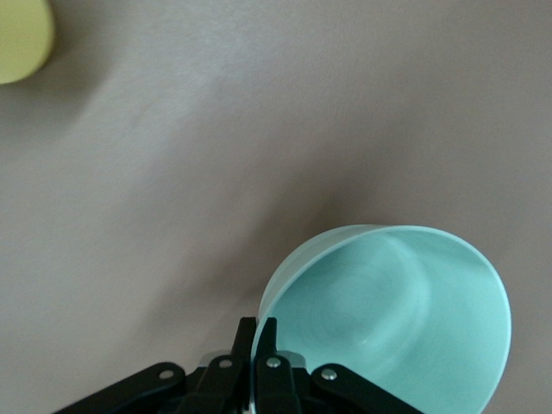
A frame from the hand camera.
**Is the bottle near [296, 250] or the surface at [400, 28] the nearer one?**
I don't see any bottle in this image.

**What's the camera's distance to the surface at [312, 45] in mm?**
162mm

**tilted bowl visible? Write 1 for yes and 0 for no.**
1

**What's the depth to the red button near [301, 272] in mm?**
This image doesn't seem to have a red button in it.

**How far is the surface at [134, 182] from where the picture was taken in mm?**
170mm

